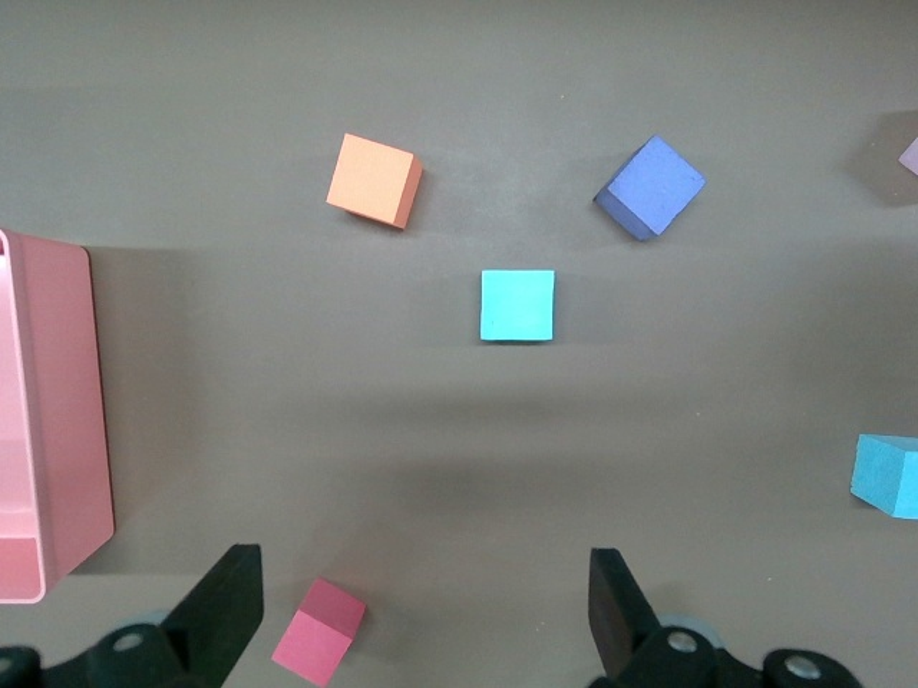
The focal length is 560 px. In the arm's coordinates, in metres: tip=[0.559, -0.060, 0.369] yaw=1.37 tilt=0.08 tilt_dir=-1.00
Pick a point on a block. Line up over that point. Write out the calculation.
Block: at (654, 185)
Where the gripper would land: (475, 358)
Gap right in the picture ≈ 0.151 m
Gap up in the picture ≈ 0.150 m
Picture right, in the arm's axes = (cos(yaw), sin(yaw)) = (cos(1.37), sin(1.37)) = (0.199, 0.980)
Picture up, in the arm's axes = (-sin(yaw), cos(yaw)) = (-0.980, 0.199)
Move = gap right * picture right + gap up * picture up = 0.151 * (0.199, 0.980) + 0.150 * (-0.980, 0.199) = (-0.117, 0.178) m
Target = tip + move = (0.559, -0.060) + (-0.117, 0.178) = (0.442, 0.118) m
Distance to move = sqrt((-0.117)^2 + 0.178^2) = 0.213 m
Lined up to begin with (within 0.02 m)? 0.213 >= 0.02, so no
